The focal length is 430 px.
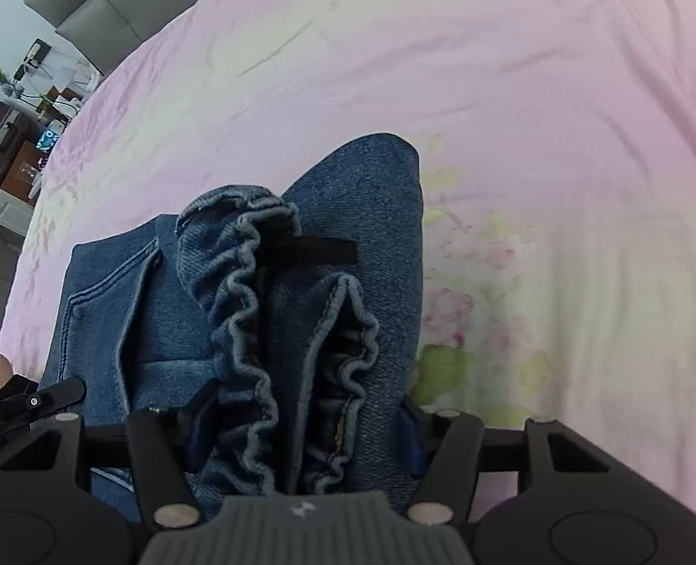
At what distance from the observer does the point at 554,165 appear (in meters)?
0.226

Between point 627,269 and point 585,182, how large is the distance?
0.056m

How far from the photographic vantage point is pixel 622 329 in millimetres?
177

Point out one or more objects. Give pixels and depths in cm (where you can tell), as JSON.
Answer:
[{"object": "stitched pocket", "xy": [102, 304]}, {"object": "cluttered side table", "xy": [45, 93], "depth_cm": 138.7}, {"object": "pants", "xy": [354, 224]}, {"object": "black strip", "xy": [310, 250], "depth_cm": 13.4}, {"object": "gathered elastic waistband", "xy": [245, 317]}]

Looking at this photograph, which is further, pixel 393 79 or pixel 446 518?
pixel 393 79

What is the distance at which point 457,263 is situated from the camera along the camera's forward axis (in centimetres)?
23.8

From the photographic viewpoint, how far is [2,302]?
7.024 feet

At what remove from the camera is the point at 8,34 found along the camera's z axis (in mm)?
1080

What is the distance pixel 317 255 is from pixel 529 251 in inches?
5.40

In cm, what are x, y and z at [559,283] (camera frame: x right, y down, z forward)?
(11.0, 0.0, 20.3)

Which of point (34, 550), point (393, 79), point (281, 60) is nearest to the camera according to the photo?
point (34, 550)

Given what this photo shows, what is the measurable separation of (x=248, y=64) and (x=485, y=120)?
363mm

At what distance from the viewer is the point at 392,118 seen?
12.31 inches

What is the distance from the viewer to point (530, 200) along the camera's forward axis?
227 mm

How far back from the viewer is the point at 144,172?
56.6 centimetres

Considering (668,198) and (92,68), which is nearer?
(668,198)

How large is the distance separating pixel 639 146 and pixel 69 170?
1.074 meters

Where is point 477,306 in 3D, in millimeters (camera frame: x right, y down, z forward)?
(70, 13, 223)
